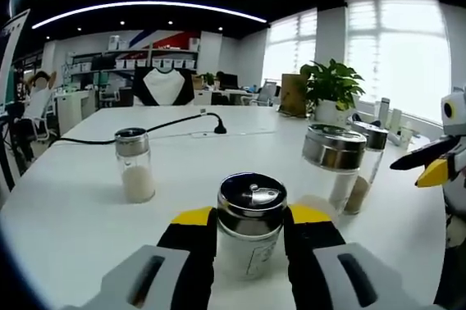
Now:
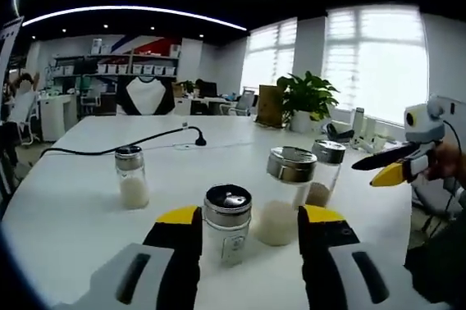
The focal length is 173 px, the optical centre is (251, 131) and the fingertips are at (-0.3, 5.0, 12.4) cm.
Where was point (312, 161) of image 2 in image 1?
[361, 141]
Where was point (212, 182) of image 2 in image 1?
[232, 172]
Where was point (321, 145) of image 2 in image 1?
[361, 126]
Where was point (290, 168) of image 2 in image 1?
[335, 149]
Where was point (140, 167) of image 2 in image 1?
[145, 152]
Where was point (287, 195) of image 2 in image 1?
[325, 187]
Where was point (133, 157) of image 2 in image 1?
[135, 139]
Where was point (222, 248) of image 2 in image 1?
[250, 258]
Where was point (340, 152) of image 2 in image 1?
[383, 135]
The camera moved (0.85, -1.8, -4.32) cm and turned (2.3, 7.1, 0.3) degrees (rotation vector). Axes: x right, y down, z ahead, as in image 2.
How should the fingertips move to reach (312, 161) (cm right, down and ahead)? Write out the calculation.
In image 1: (361, 141)
Lens distortion: too large to triangulate
Estimated depth: about 16.6 cm
Right of the camera: about 6.2 cm
Down from the camera: about 3.1 cm
Offset = (right, down, depth) - fingertips = (6.2, 3.1, 16.6) - (-0.3, 5.0, 12.4) = (6.5, -1.9, 4.2) cm
Between the fingers? no
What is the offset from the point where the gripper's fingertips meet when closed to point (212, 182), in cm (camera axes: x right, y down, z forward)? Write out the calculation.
In image 1: (232, 172)
Lens distortion: small
Without the rotation = (232, 172) rotated by (-2.3, -7.1, -0.3) degrees = (210, 181)
Disparity in x = 210 - 212 = -2 px, too small to triangulate
Estimated depth: about 32.7 cm
Right of the camera: about -7.7 cm
Down from the camera: about 10.2 cm
Offset = (right, down, depth) - fingertips = (-7.7, 10.2, 32.7) - (-0.3, 5.0, 12.4) = (-7.4, 5.2, 20.3) cm
Between the fingers? no
